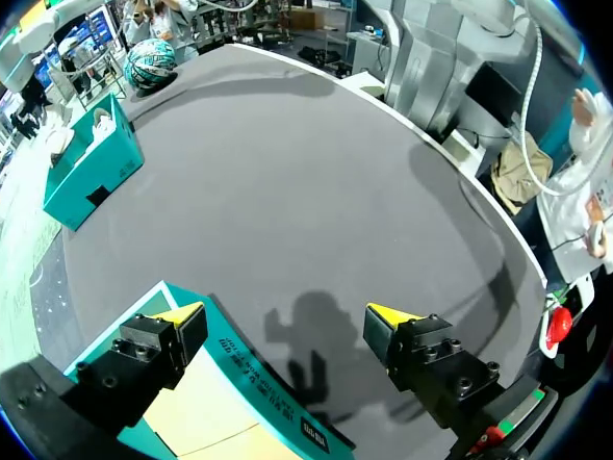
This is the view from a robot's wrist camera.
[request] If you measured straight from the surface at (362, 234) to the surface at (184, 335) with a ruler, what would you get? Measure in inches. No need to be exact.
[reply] 13 inches
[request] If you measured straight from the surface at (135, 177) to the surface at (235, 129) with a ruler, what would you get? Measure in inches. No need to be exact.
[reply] 11 inches
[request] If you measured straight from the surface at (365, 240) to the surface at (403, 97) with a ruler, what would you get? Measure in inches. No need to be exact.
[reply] 27 inches
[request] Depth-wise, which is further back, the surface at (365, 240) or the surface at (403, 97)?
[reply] the surface at (403, 97)
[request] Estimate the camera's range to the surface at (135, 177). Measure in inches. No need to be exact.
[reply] 17 inches
